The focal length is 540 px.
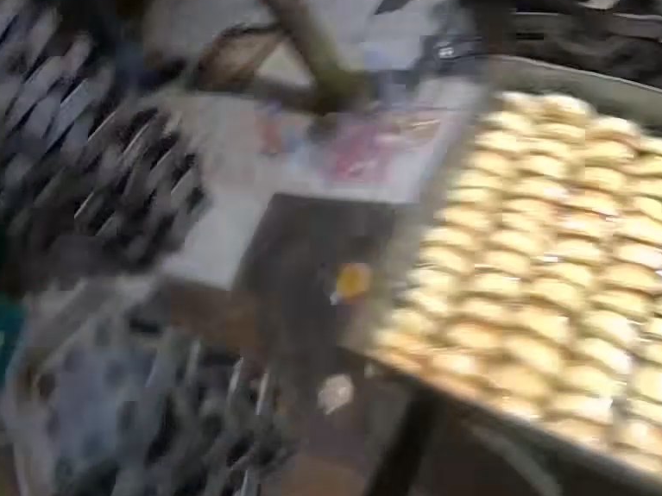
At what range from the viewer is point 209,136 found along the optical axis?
7.133 feet

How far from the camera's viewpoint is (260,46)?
252.1 cm

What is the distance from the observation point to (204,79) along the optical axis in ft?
8.619

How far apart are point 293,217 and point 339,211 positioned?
175mm

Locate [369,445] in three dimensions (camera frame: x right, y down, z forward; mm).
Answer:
(89, 504, 1309)

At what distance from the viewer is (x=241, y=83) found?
2523mm

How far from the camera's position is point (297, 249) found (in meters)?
1.740

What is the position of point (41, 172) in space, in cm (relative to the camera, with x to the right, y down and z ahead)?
(-91.0, -23.3, 149.0)

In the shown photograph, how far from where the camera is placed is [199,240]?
6.363 ft

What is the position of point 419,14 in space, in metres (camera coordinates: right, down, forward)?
(0.351, -1.011, 2.144)

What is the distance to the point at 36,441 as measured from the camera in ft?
3.592

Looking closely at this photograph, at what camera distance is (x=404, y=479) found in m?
1.230

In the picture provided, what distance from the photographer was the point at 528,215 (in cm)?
73.7
